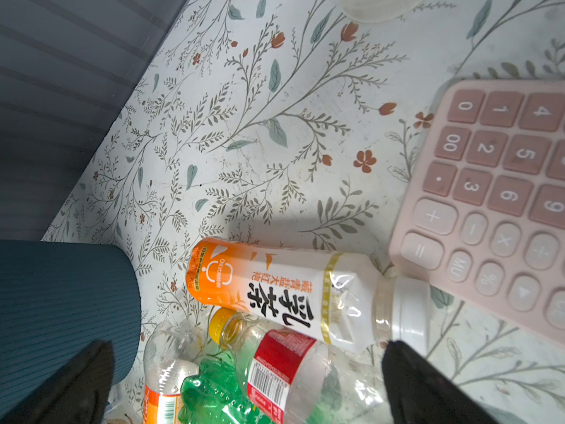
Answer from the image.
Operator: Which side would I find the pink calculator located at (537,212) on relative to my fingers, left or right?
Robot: Right.
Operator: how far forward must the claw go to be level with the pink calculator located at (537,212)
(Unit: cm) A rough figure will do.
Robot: 6cm.
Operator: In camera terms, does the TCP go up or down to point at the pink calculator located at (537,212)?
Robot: Up.
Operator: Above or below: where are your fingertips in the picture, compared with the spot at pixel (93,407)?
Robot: Above.
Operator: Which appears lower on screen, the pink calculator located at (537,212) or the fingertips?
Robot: The fingertips.
